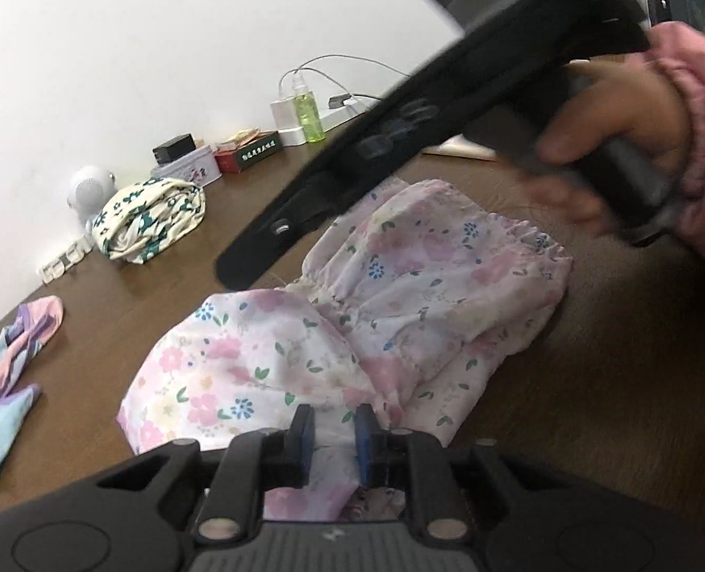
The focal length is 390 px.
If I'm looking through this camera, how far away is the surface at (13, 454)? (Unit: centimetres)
20.4 centimetres.
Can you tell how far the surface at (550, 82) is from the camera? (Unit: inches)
4.2 inches.
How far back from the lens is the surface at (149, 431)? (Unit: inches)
5.6 inches.
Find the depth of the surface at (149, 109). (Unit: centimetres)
56.0 centimetres.
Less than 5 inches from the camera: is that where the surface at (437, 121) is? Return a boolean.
True
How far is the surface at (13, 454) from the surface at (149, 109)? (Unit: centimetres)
57.8 centimetres.
